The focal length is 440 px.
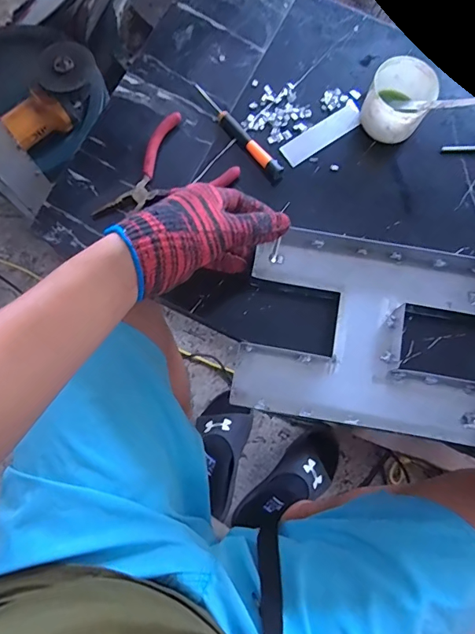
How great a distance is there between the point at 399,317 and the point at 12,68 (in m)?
0.853

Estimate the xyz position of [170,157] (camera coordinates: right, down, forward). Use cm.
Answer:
(-7.3, -17.3, 48.0)

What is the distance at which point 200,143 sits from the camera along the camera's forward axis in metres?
0.484

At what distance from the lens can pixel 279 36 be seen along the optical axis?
0.516 meters

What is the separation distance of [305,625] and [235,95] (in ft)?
1.838

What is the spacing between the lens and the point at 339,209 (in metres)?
0.471

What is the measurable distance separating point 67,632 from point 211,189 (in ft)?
1.148

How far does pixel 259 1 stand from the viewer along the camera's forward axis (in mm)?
523

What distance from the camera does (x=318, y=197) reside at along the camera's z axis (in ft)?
1.554

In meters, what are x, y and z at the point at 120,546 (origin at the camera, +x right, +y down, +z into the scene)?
(-0.117, 0.230, 0.442)

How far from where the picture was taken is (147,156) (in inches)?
18.19

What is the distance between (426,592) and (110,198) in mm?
508

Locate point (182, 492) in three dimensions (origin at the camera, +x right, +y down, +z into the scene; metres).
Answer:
(-0.066, 0.213, 0.535)

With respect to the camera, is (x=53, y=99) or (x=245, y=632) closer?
(x=245, y=632)

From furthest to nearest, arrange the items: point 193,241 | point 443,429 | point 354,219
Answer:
point 354,219
point 443,429
point 193,241

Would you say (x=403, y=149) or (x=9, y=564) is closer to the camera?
(x=9, y=564)

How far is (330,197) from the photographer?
1.554 ft

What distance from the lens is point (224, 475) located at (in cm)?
88.3

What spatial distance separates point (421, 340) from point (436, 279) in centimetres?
6.7

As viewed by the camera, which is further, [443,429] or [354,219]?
[354,219]

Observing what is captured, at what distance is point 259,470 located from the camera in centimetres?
97.4

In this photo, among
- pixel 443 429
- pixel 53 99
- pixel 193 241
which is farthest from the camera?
pixel 53 99

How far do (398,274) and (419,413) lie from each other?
14.0 cm
